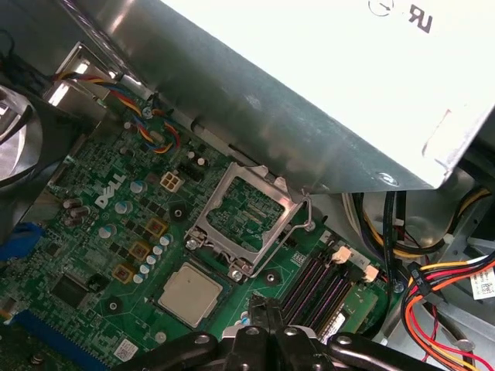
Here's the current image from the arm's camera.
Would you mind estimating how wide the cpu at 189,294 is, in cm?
~3.4 cm.

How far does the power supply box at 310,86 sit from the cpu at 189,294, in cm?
~16.8 cm.

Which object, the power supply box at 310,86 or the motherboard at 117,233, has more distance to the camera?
The motherboard.

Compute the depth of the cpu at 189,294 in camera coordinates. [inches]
~7.8 in.

